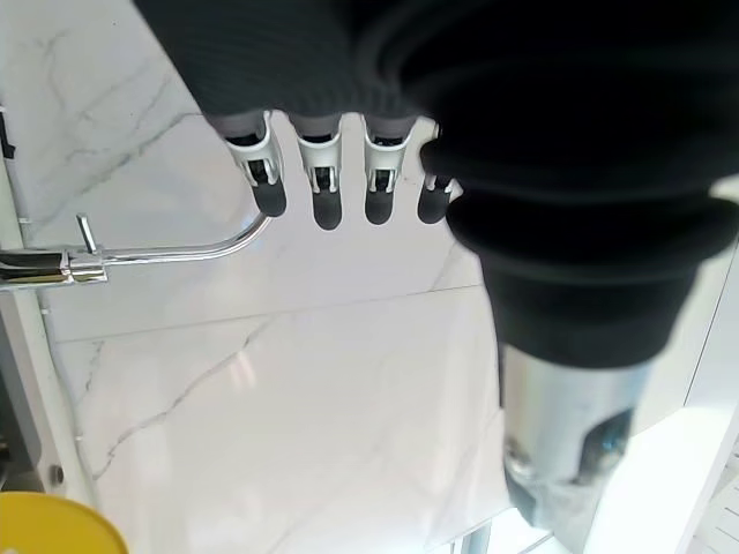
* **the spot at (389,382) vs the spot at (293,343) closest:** spot at (293,343)
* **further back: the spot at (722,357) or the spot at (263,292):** spot at (722,357)
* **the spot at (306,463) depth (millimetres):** 767
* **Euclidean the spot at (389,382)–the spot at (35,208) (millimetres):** 663
